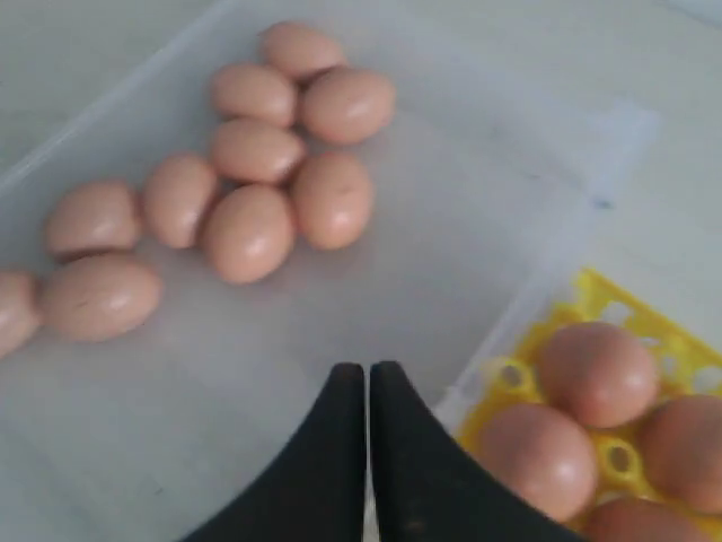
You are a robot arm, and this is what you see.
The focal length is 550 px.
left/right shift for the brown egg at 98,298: Left: 12.5 cm.
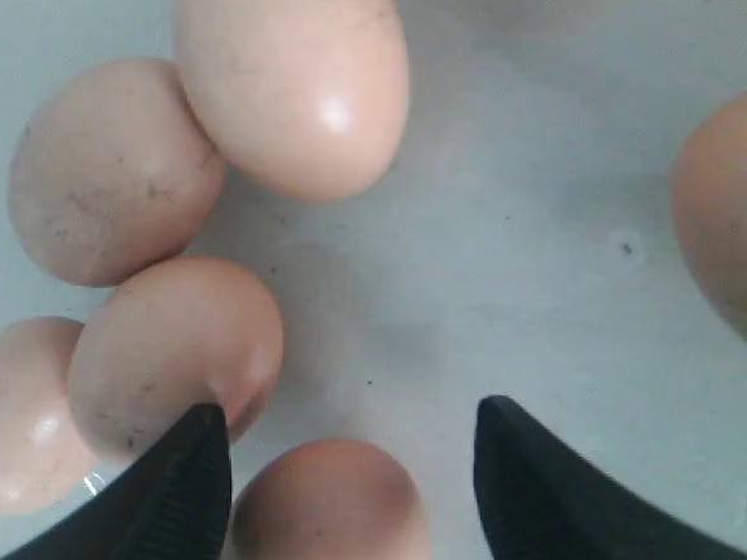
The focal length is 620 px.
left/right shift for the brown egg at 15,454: Left: 7.8 cm.
